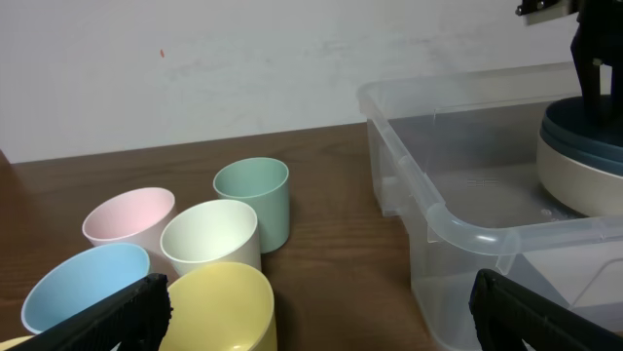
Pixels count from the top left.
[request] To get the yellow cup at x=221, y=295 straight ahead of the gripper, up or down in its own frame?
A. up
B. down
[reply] B
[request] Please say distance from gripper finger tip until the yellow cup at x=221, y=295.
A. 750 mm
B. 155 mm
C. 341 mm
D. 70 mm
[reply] B
